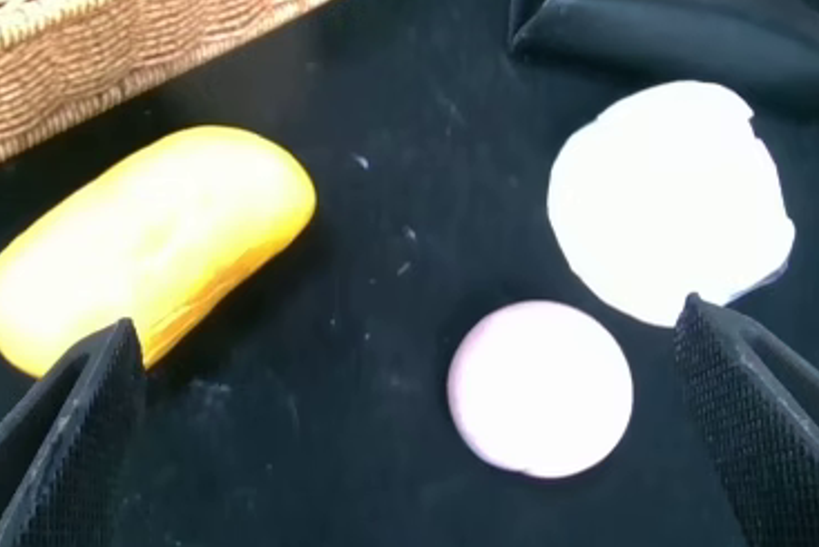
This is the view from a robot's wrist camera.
What's the actual width across the pale pink bun seen at [541, 387]?

0.070 m.

Compute the depth of the pale pink bun seen at [541, 387] in camera coordinates.

0.263 m.

Okay, the yellow loaf seen at [146, 244] versus the white ridged tub seen at [672, 199]: which one's closer to the camera?

The yellow loaf.

